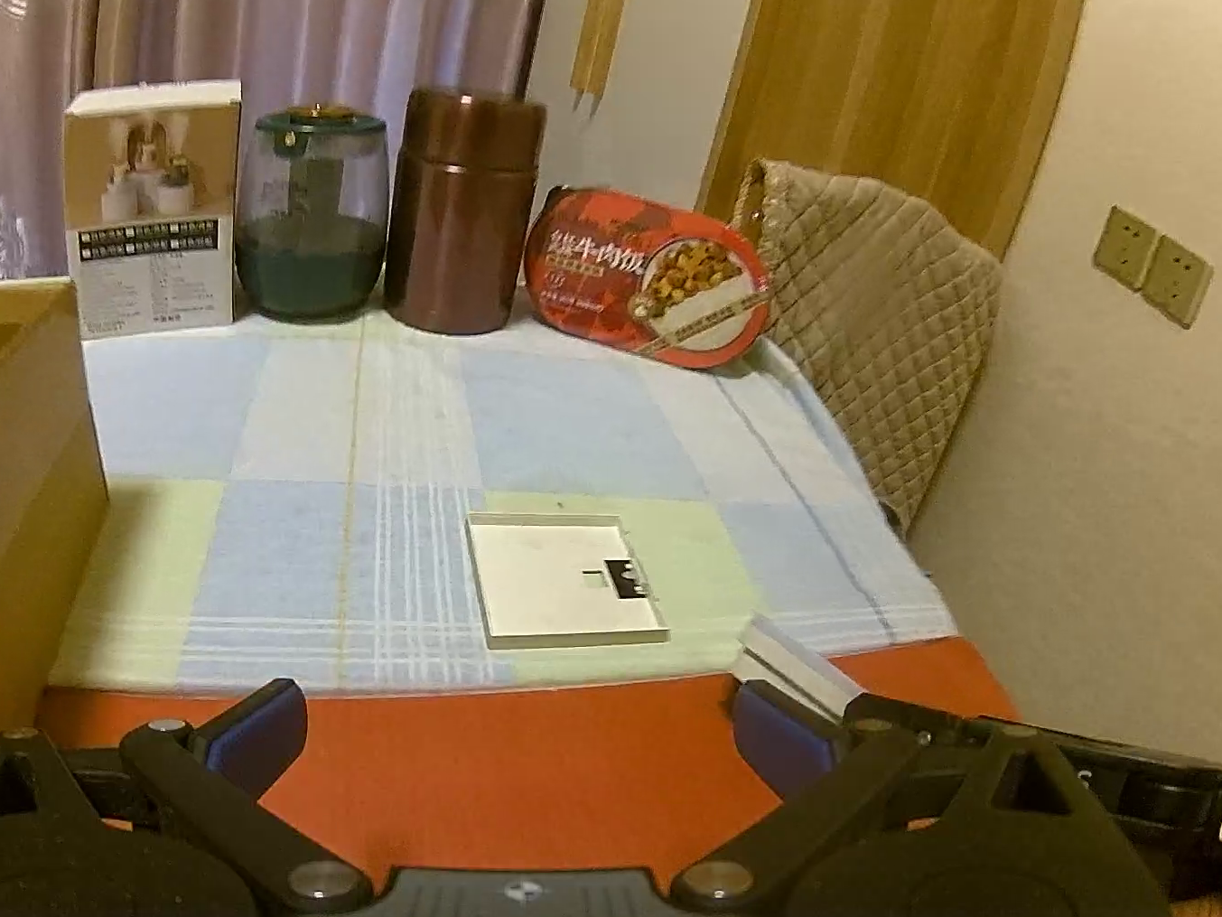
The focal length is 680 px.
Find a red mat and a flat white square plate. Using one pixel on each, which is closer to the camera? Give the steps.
Red mat: pixel (522, 762), depth ~ 25.6 cm
Flat white square plate: pixel (565, 581), depth ~ 33.7 cm
Compare the depths: 25.6 < 33.7
Closer to the camera: red mat
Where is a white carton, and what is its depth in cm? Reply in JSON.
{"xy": [151, 210], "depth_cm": 39.0}
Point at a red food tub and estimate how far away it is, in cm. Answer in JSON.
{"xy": [647, 278], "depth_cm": 52.6}
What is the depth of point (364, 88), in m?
1.088
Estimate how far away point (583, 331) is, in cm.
55.3
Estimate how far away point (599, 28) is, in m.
0.761
